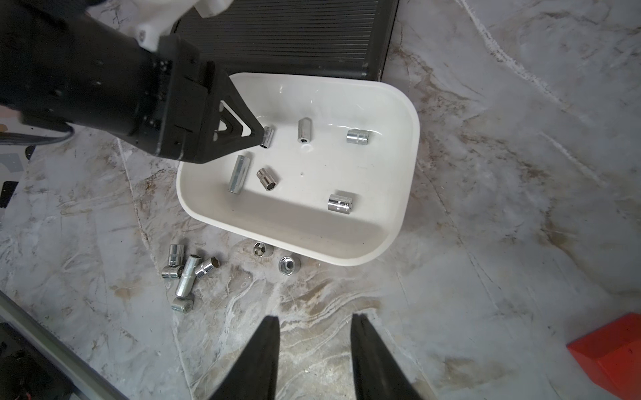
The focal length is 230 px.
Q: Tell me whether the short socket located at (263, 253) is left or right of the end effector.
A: left
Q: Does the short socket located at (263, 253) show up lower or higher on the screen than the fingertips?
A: higher
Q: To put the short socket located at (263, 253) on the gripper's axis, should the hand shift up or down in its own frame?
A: down
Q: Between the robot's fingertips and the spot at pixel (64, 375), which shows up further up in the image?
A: the robot's fingertips
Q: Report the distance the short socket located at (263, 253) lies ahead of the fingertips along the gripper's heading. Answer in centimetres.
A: 14.7
